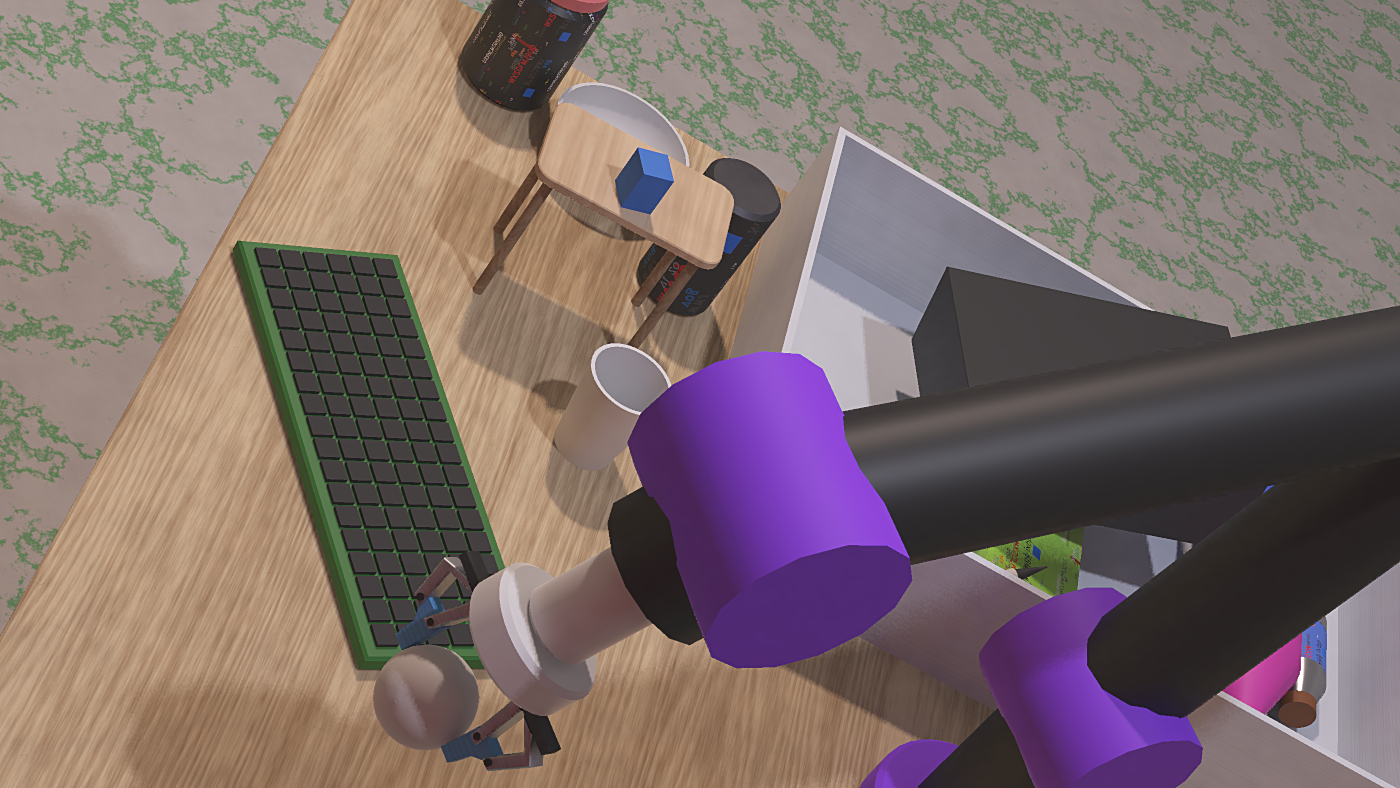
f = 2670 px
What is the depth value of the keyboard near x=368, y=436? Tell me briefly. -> Maybe 1.8 m.
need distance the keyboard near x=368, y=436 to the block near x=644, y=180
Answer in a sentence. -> It comes to 0.3 m.
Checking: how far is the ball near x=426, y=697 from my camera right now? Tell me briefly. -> Roughly 1.4 m from the viewpoint.
